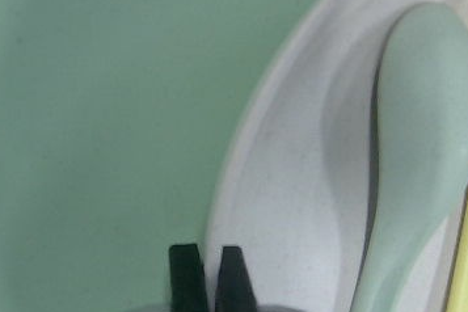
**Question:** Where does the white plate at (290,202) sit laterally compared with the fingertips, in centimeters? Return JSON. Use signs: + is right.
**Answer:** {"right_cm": 2.3}

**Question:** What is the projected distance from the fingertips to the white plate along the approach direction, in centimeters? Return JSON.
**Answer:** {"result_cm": 1.2}

